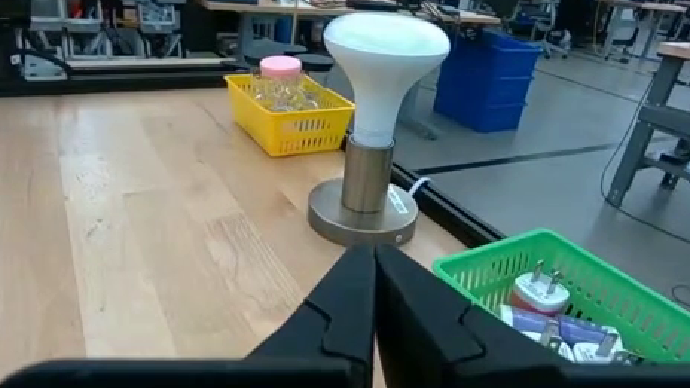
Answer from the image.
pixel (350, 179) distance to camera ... 40.7 centimetres.
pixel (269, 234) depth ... 37.2 centimetres.
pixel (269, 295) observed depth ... 31.4 centimetres.
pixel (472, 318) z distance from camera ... 7.0 centimetres.
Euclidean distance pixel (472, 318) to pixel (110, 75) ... 62.8 centimetres.
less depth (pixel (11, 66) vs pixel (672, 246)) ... Pixel (11, 66).
